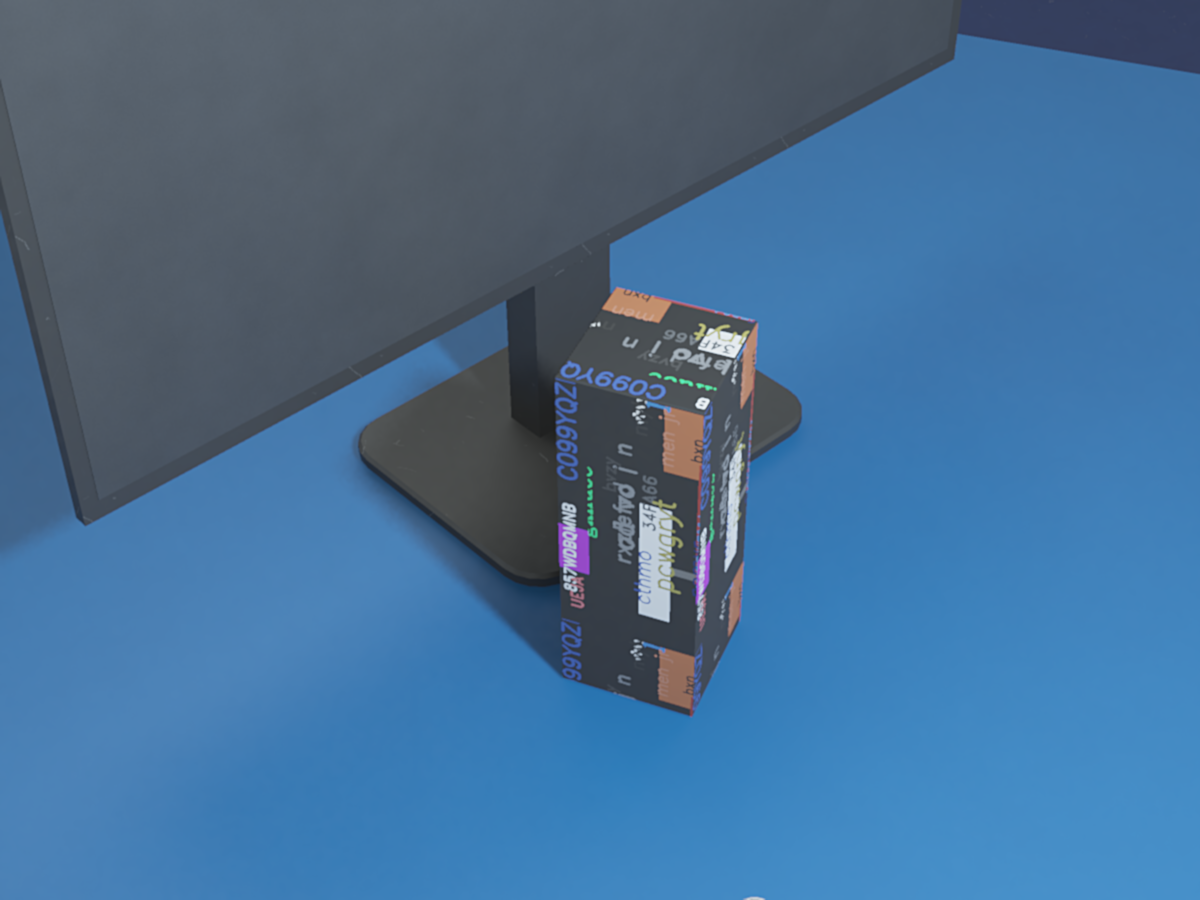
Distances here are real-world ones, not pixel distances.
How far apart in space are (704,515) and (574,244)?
21.1cm

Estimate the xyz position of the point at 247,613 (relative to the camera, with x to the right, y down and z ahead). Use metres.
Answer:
(-0.185, 0.086, 1.029)

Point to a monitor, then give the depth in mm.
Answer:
[383, 212], 928 mm

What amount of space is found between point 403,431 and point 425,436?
1.4cm

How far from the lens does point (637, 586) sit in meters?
0.928

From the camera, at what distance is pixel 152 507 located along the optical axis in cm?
109.2

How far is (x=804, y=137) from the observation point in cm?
113.8

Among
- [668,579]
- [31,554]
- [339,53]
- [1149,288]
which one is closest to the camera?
[339,53]

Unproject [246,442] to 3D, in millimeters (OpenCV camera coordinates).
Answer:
(-204, -4, 1133)

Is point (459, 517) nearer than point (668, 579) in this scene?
No

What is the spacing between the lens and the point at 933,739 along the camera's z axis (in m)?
0.962

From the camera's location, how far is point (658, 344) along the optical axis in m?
0.881

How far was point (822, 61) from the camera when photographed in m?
1.113

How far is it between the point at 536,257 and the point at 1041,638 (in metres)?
0.327

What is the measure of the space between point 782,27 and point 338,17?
0.310 m

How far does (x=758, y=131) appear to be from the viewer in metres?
1.103

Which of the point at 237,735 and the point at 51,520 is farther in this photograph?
the point at 51,520

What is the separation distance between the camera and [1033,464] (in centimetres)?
111.5
